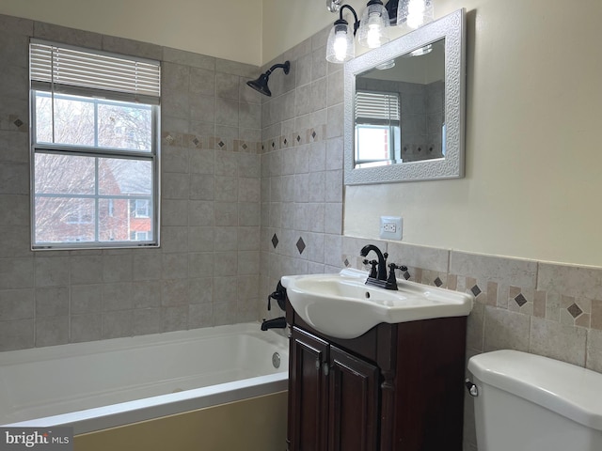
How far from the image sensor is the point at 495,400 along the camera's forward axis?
121 cm

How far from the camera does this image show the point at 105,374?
103 inches

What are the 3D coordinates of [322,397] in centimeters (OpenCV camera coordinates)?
(8, 68, 170)

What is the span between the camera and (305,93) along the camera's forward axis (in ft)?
8.45

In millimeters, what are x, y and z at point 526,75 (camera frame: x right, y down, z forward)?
(719, -479, 1381)

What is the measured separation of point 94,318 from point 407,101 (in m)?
2.18

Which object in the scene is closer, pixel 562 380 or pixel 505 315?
pixel 562 380

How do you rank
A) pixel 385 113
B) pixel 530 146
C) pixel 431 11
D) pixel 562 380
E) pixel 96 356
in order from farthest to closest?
pixel 96 356 > pixel 385 113 > pixel 431 11 > pixel 530 146 > pixel 562 380

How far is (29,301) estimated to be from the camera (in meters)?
2.46

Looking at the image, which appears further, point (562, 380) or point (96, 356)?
point (96, 356)

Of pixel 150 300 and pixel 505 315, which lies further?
pixel 150 300

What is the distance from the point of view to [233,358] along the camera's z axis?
298cm

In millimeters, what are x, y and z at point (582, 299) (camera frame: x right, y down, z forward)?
(808, 212, 1242)

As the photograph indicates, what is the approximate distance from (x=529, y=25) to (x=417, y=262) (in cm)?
93

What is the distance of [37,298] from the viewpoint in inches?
97.7

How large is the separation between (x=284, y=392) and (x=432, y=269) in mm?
979

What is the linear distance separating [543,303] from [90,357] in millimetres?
2434

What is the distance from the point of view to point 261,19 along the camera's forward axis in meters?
3.07

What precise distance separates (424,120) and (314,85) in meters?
0.92

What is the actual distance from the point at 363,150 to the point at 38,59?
1.92m

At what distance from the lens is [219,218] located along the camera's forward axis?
2.98 metres

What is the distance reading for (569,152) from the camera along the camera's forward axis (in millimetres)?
1270

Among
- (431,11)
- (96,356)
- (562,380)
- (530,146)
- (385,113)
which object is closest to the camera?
(562,380)
